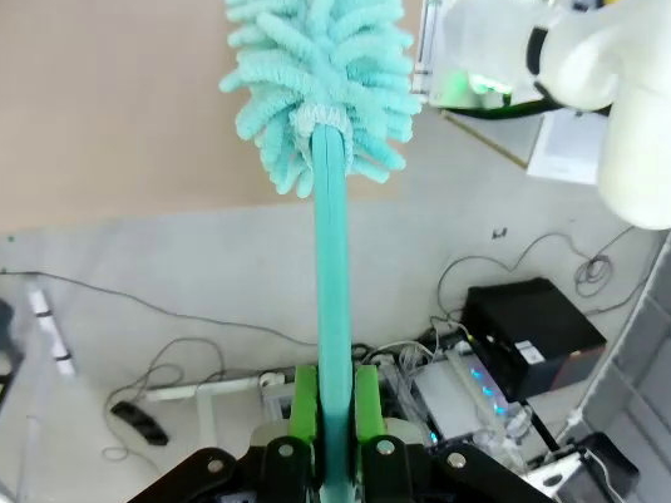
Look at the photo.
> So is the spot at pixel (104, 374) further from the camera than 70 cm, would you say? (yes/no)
Yes.
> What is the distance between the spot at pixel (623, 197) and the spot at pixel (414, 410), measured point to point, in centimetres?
163.7
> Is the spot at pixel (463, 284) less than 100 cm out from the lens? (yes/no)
No.
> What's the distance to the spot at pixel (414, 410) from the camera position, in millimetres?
1811
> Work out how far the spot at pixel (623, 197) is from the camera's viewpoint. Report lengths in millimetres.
340
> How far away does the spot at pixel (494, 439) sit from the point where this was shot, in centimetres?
173.7
